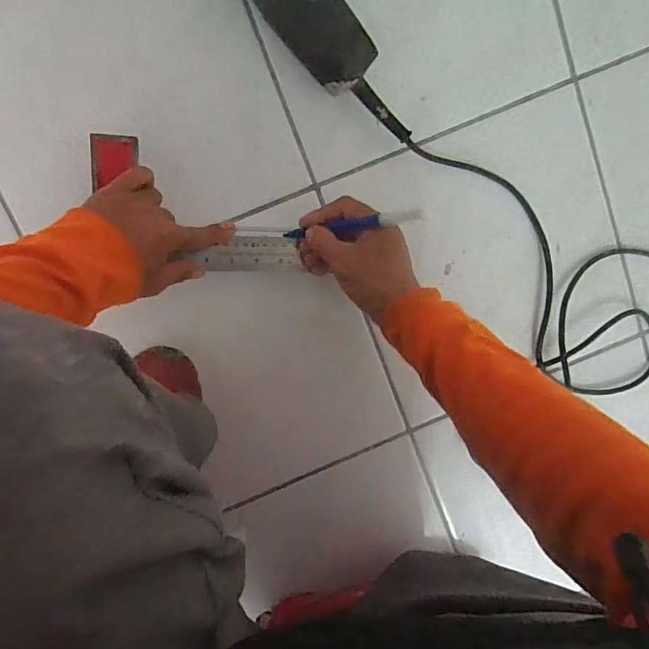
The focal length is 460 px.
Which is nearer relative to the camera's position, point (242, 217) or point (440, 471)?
point (242, 217)

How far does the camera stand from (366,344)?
0.53 m

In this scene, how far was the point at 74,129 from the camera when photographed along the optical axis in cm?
44.2

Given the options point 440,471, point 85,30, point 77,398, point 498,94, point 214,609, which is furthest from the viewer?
point 440,471

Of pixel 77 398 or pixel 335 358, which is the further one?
pixel 335 358

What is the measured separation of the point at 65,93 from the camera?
0.43 metres

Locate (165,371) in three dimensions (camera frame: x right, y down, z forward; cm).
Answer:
(-16.4, 4.8, 46.1)

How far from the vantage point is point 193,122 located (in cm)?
45.3

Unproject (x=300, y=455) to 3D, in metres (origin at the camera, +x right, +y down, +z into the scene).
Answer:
(-0.029, 0.151, 0.533)

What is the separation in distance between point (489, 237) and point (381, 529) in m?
0.35

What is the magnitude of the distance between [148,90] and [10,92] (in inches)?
5.28

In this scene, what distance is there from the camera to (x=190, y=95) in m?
0.45

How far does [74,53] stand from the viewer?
429 millimetres

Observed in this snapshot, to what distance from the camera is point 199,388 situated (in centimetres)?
49.1

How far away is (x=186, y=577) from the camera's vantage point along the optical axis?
5.90 inches

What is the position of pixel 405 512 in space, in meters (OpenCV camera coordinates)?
(0.091, 0.218, 0.547)

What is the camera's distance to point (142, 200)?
388 millimetres

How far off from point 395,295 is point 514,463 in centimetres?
15.5

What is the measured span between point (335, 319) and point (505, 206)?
223 millimetres

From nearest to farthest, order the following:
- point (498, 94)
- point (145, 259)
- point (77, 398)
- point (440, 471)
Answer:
point (77, 398), point (145, 259), point (498, 94), point (440, 471)

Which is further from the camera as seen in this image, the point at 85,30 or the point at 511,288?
the point at 511,288

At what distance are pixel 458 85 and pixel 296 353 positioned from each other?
1.093ft

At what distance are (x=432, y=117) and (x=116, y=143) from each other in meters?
0.32
